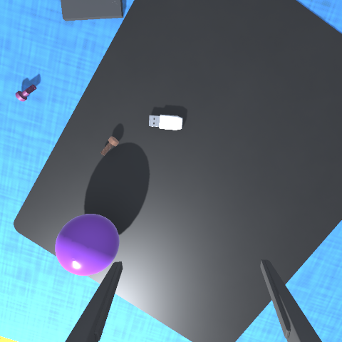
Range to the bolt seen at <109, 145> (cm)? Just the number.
29.5
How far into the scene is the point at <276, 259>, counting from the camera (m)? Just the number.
0.301
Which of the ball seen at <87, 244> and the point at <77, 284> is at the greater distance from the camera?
point at <77, 284>
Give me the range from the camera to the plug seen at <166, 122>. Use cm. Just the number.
28.2
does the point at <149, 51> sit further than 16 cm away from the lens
yes
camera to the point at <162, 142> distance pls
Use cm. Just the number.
29.4
